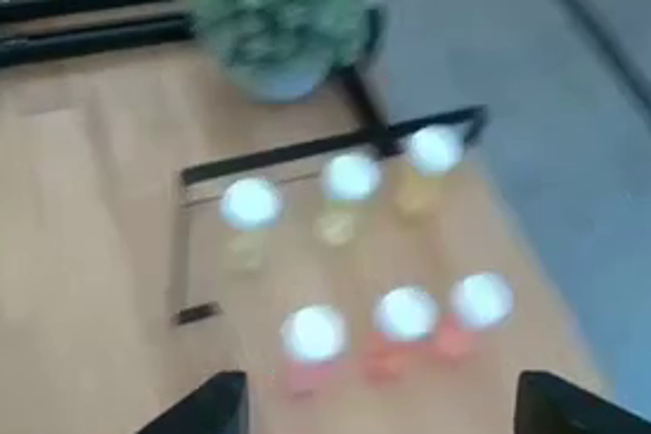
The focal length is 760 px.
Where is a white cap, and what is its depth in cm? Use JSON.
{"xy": [252, 200], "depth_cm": 39.4}
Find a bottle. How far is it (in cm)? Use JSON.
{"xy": [351, 174], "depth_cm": 41.3}
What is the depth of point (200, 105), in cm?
69.4
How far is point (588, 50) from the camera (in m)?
2.077
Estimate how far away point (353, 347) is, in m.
0.430
